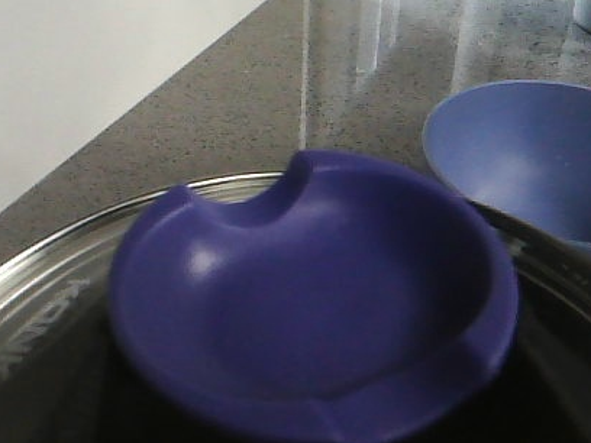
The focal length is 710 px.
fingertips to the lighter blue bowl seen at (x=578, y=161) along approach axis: 0.301 m
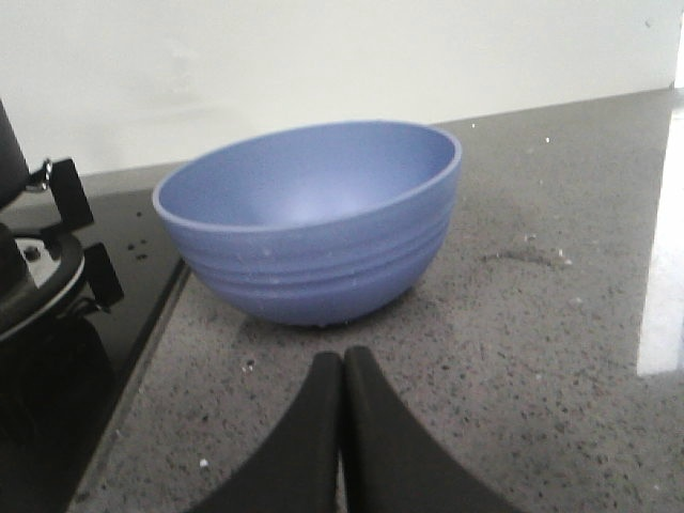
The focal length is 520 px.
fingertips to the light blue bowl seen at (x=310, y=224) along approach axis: 0.092 m
